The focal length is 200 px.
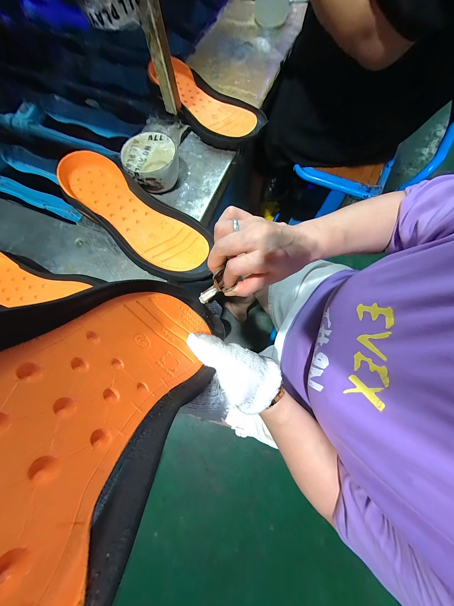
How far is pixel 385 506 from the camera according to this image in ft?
0.531

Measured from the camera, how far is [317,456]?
0.235 m

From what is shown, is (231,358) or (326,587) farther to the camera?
(326,587)

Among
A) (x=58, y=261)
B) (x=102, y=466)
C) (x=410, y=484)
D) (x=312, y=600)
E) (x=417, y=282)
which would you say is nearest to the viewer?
(x=102, y=466)

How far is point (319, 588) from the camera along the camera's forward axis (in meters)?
0.759

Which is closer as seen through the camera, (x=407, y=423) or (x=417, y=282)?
(x=407, y=423)

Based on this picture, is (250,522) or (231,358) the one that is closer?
(231,358)

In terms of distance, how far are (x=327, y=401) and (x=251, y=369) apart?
10.7 cm

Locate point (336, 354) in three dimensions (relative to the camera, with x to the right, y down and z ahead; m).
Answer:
(0.132, 0.062, 0.238)

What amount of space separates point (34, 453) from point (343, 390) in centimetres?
24.6

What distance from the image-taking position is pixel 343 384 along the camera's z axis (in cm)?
21.7

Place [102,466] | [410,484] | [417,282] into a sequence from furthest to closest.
[417,282]
[410,484]
[102,466]

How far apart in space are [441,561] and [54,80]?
1259mm

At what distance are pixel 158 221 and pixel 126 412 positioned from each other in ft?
1.045

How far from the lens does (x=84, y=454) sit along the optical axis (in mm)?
80

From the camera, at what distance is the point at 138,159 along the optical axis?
38.3 centimetres

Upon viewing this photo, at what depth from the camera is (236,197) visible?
105.9cm

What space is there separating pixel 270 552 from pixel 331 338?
1125 mm

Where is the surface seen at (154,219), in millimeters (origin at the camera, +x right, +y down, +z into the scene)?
(-127, -145, 346)

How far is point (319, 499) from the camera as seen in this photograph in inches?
9.32

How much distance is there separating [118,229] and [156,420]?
0.324m

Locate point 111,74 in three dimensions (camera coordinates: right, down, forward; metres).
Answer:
(-0.388, -0.762, 0.667)

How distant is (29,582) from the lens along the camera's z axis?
2.11 inches
